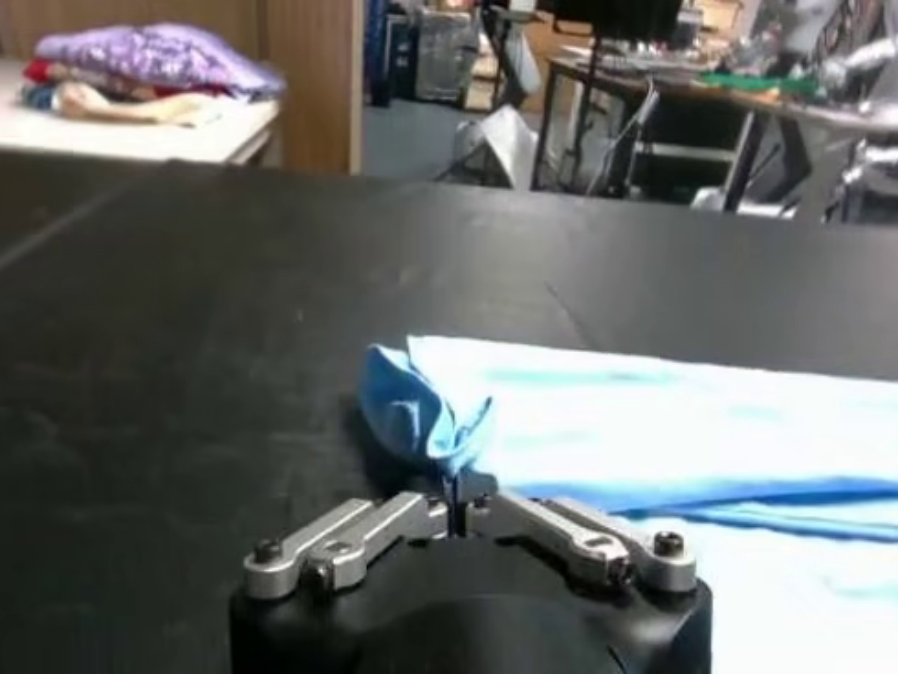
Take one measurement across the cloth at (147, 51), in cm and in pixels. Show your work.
True size ≈ 30.3 cm
Edges: (44, 36), (267, 69)
Size in pixels = √((267 - 44)² + (69 - 36)²) = 225 px
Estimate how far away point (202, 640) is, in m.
0.163
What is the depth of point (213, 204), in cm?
47.5
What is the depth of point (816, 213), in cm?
162.7
